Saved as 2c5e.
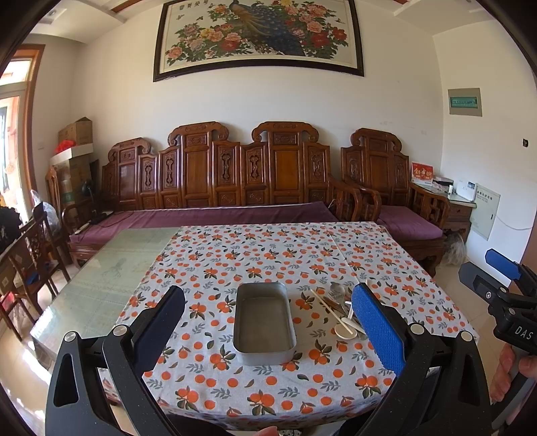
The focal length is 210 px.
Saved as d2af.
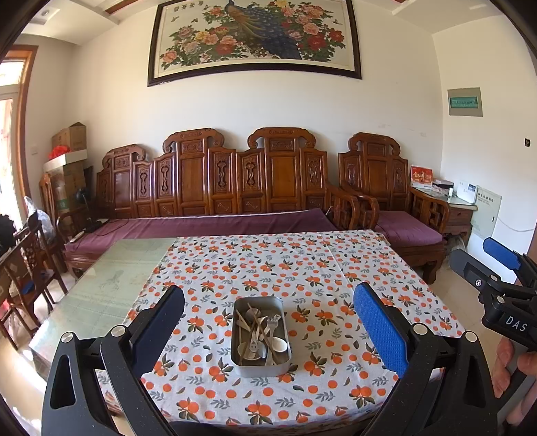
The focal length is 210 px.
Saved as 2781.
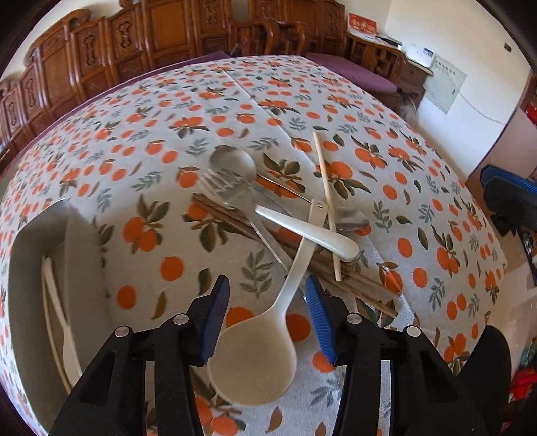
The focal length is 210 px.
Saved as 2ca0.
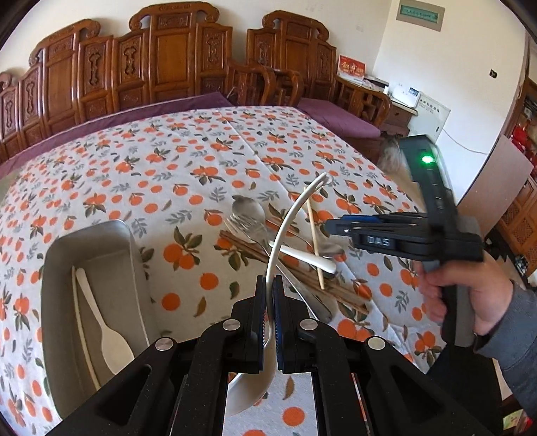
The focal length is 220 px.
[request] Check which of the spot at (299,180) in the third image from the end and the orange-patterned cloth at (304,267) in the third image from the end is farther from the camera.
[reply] spot at (299,180) in the third image from the end
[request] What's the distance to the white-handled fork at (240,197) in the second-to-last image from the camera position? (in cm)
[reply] 16.3
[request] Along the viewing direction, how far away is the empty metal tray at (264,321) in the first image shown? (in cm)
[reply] 46.3
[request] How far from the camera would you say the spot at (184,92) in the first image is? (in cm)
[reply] 136.1
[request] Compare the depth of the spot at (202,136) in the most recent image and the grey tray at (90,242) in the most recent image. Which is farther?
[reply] spot at (202,136) in the most recent image
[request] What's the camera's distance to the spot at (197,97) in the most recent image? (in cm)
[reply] 105.4
